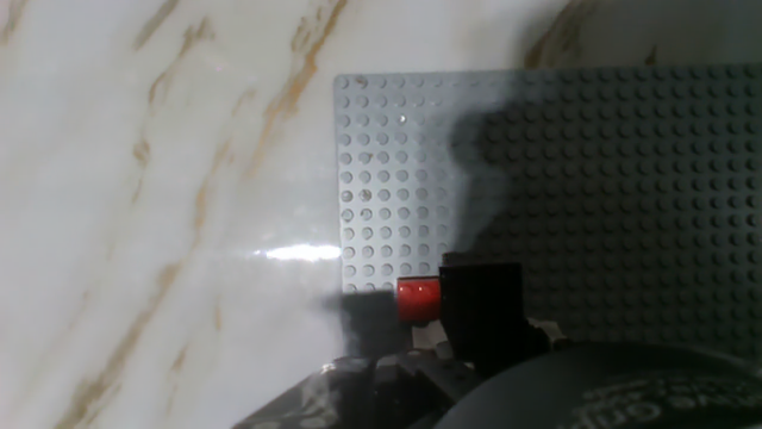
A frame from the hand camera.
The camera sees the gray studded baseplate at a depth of twenty-three centimetres.
